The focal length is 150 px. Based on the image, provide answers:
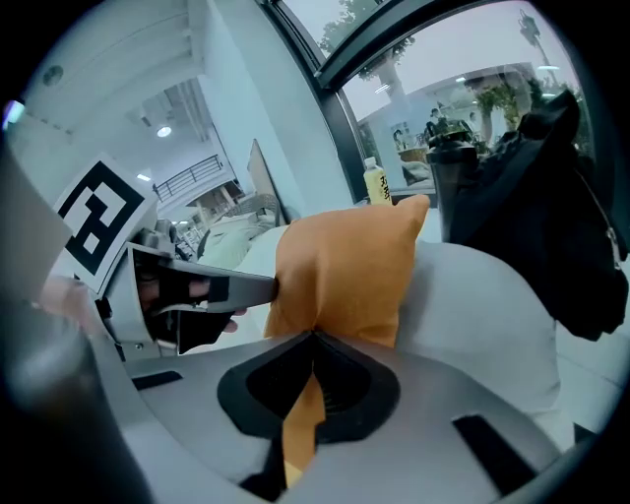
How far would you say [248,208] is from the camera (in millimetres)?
826

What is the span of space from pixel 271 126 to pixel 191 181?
710.1 centimetres

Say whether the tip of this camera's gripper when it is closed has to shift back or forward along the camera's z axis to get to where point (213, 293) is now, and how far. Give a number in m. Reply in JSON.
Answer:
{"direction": "back", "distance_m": 0.021}

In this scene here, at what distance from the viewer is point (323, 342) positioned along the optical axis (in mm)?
90

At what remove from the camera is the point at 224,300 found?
93 mm

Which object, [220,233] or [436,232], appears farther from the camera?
[220,233]

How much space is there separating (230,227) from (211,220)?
3.938ft

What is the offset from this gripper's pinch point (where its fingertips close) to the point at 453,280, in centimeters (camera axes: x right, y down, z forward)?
(15.4, -2.7, 1.7)

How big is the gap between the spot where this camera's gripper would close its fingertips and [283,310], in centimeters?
2.8

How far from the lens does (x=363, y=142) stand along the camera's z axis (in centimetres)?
61.3

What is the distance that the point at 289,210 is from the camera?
815mm

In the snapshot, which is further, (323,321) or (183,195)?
(183,195)

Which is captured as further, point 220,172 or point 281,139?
point 220,172

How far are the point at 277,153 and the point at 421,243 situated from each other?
64.3cm

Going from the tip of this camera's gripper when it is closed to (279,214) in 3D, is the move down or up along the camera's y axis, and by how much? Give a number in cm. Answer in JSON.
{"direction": "up", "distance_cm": 23.3}

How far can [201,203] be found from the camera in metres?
1.415

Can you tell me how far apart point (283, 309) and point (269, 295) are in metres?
0.018

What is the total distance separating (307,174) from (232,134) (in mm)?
1286

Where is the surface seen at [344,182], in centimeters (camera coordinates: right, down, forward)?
(13.4, -34.5, 64.9)

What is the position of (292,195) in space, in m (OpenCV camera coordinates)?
(-0.106, -0.284, 0.662)

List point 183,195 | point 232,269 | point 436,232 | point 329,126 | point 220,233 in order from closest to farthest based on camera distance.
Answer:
1. point 436,232
2. point 232,269
3. point 329,126
4. point 220,233
5. point 183,195

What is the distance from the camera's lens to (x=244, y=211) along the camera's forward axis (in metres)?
0.831

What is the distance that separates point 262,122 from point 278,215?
0.436 m

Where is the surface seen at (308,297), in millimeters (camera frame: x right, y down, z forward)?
(-6, 35, 120)

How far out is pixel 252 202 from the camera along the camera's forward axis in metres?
0.819

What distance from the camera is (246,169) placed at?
52.42 inches

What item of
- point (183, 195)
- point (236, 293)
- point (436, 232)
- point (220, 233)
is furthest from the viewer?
point (183, 195)
